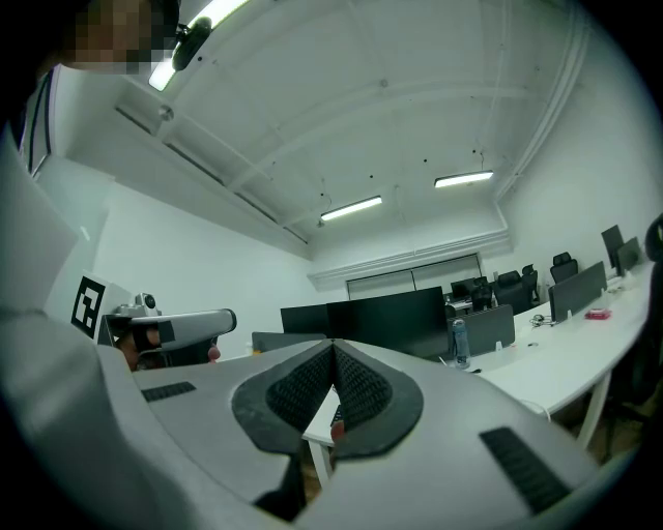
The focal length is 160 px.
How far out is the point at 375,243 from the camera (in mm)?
3959

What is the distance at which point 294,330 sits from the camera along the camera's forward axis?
1318mm

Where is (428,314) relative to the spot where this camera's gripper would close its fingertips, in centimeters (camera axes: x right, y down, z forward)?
(48.8, 21.6, 60.7)

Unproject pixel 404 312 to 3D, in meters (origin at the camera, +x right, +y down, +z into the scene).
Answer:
(0.355, 0.256, 0.737)

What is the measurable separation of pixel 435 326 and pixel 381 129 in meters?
2.670

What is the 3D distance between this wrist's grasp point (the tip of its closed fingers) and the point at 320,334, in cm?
106.2

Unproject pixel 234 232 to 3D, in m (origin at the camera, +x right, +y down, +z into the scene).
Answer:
(-1.755, -0.520, 2.446)

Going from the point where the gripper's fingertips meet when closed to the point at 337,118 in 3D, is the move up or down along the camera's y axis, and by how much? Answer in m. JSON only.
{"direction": "up", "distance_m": 1.921}

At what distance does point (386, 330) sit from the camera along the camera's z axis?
0.734m

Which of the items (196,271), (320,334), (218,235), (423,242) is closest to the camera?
(320,334)

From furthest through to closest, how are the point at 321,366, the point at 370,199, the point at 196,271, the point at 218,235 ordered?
the point at 370,199
the point at 218,235
the point at 196,271
the point at 321,366

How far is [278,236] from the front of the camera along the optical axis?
3.625 meters

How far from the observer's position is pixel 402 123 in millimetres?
1796

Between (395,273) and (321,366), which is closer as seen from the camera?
(321,366)

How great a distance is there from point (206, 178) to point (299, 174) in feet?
5.365

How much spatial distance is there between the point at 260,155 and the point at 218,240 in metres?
1.524

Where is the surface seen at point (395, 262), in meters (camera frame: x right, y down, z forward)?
(1.458, 0.010, 3.628)

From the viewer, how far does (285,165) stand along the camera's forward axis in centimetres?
242.0

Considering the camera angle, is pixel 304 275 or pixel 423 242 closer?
pixel 423 242

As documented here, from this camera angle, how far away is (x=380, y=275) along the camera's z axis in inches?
166.49

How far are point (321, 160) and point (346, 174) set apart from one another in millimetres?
573

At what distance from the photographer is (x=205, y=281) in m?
1.746

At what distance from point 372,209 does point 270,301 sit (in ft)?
10.254

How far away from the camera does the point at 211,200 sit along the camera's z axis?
6.946 ft

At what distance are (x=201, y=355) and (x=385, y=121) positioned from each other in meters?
2.884

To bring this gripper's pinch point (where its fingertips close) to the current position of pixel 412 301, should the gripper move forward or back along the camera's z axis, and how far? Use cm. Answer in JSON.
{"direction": "forward", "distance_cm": 63.4}

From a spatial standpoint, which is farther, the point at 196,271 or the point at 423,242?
the point at 423,242
